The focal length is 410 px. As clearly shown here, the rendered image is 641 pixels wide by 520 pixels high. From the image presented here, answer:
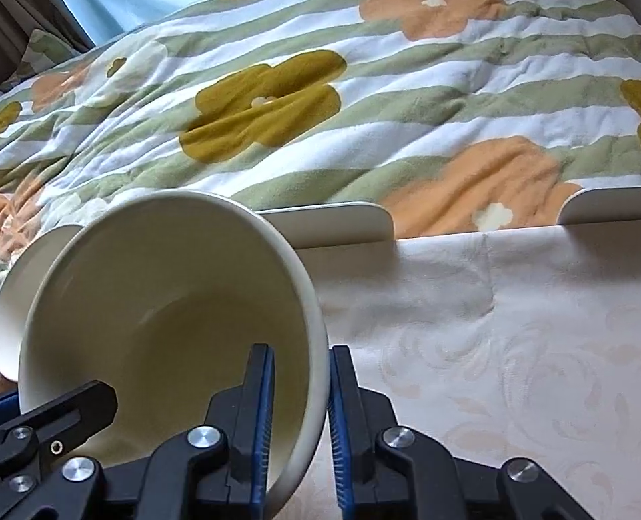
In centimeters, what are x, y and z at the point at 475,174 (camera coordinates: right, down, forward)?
(18.7, -10.2, 46.4)

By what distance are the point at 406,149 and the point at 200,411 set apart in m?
0.433

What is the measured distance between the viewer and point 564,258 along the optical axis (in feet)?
0.671

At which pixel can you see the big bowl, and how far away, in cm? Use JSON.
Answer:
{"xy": [173, 311], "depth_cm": 15.1}

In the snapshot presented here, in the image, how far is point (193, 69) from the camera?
0.726 metres

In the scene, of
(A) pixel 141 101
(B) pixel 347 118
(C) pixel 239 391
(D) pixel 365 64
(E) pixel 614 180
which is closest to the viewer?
(C) pixel 239 391

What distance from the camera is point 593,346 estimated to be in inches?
7.10

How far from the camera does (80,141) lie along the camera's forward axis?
2.323ft

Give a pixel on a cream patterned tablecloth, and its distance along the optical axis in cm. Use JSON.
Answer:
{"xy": [561, 333], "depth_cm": 18.9}

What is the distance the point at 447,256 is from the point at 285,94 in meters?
0.487

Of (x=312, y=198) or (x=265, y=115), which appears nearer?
(x=312, y=198)

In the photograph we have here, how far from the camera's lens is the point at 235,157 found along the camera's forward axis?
0.562 metres

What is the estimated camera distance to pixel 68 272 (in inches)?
5.06

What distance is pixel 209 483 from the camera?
0.220 feet

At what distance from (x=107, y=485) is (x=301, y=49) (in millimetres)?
727

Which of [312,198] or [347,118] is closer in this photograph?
[312,198]

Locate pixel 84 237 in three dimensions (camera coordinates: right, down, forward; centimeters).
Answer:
(-8.4, -0.8, 12.9)

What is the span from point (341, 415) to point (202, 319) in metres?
0.082

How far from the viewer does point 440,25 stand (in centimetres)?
62.2
